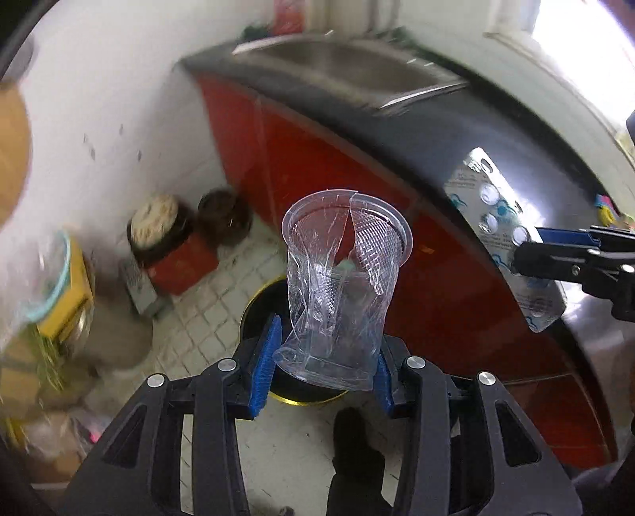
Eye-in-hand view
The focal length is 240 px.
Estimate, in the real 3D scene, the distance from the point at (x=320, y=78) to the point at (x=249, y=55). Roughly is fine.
~23 cm

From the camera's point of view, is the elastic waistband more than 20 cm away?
not visible

